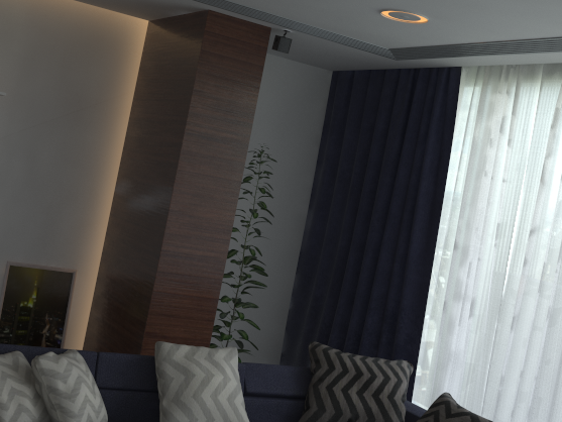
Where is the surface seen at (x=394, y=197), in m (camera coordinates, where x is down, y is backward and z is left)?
(-0.10, -6.18, -0.78)

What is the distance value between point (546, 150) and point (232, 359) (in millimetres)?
2140

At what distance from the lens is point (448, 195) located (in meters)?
5.87

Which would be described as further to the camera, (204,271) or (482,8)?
(204,271)

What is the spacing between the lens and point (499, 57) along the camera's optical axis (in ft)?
17.1

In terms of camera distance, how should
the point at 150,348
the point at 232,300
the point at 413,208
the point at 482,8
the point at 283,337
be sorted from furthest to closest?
the point at 283,337
the point at 232,300
the point at 413,208
the point at 150,348
the point at 482,8

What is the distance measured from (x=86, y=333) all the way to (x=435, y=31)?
3.29 meters

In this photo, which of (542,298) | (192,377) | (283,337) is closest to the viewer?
(192,377)

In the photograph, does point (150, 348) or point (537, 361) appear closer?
point (537, 361)

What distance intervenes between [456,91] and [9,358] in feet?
10.9

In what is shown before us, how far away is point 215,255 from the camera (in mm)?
5673

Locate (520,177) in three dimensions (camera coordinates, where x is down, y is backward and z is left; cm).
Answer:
(-20, -532, -143)

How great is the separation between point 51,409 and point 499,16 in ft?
8.88

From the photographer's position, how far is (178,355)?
444cm

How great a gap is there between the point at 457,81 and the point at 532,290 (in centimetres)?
151

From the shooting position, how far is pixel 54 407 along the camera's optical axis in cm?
390

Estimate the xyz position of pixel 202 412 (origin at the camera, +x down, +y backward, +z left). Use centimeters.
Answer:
(95, -433, 37)

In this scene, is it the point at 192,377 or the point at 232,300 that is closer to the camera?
the point at 192,377

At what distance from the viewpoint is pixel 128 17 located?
6.39m

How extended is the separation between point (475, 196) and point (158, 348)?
2.33 meters

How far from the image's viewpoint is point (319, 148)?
7.17 meters

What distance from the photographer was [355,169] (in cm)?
665

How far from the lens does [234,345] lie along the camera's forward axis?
7.01m
